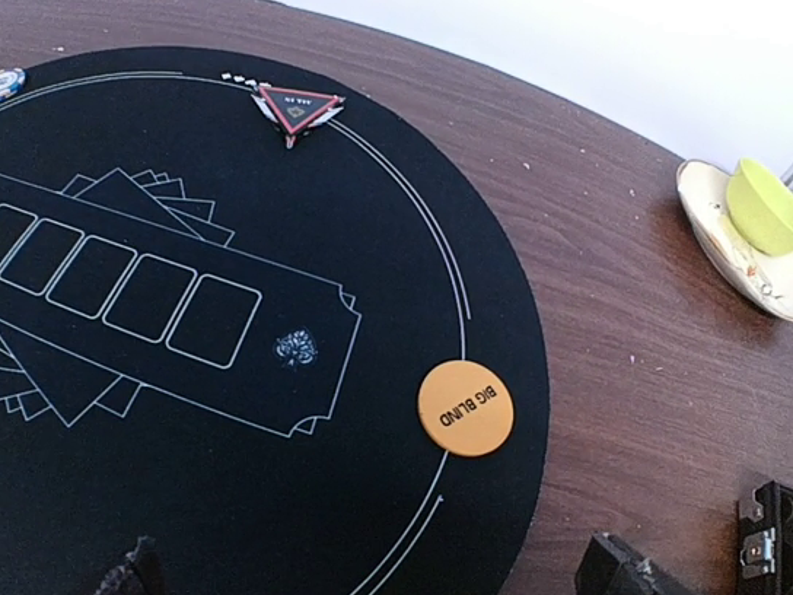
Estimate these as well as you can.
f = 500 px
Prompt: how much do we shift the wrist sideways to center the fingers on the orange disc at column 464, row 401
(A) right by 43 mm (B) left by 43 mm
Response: (A) right by 43 mm

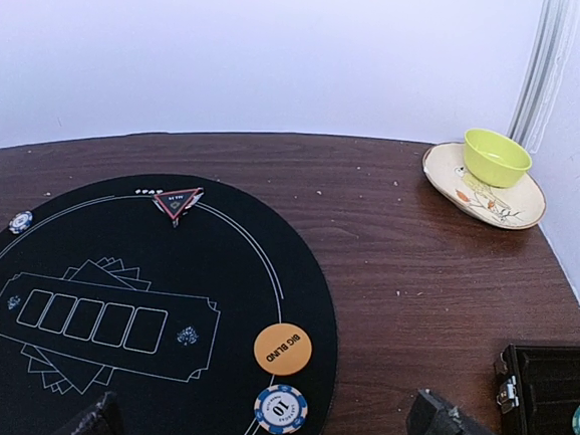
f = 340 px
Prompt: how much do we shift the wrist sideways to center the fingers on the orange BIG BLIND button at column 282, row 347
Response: right by 13 mm

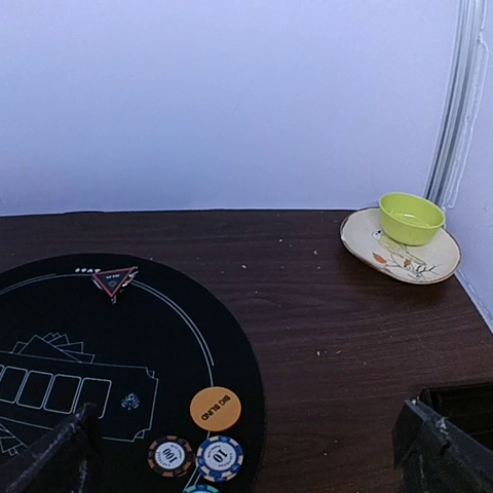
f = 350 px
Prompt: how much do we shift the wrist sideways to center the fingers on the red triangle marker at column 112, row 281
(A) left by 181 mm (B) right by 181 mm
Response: (A) left by 181 mm

